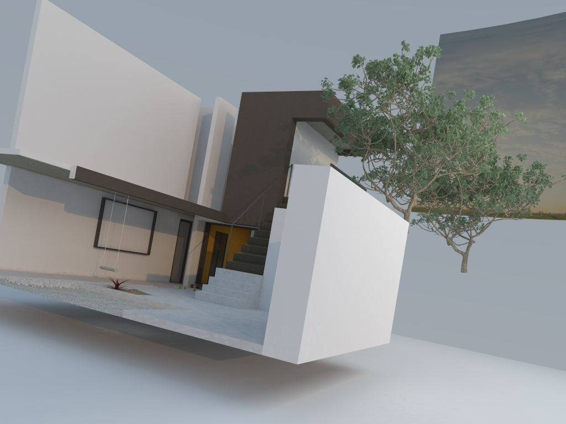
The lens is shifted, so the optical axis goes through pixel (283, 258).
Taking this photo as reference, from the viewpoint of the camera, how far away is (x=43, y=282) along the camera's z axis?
9409mm

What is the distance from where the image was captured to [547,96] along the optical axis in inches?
811

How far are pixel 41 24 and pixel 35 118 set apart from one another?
6.45 ft

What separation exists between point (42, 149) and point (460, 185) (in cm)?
1171

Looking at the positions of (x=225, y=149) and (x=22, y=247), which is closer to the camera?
(x=22, y=247)

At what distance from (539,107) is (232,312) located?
1828 cm

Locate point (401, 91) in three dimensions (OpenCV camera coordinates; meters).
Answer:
(2.34, -3.30, 9.70)

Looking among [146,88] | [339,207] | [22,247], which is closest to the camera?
[339,207]

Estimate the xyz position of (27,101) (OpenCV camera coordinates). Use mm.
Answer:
(-5374, -3306, 10280)

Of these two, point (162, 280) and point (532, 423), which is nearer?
point (532, 423)

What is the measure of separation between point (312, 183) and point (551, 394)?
8.18 meters

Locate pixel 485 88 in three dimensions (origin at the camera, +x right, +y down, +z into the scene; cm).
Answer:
(929, -783, 2244)

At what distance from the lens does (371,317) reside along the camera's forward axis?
8127 millimetres

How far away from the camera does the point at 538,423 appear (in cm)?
758

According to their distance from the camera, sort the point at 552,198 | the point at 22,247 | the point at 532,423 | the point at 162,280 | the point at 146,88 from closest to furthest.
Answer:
the point at 532,423 → the point at 22,247 → the point at 146,88 → the point at 162,280 → the point at 552,198

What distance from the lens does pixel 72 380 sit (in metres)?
5.74

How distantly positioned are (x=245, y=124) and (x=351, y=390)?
8.72 metres

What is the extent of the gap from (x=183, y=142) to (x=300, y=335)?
1055cm

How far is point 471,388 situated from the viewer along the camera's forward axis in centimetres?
960

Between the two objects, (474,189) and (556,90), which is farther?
(556,90)

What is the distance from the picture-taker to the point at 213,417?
5.28m

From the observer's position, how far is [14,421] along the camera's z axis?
168 inches

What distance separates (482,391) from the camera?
31.4 ft
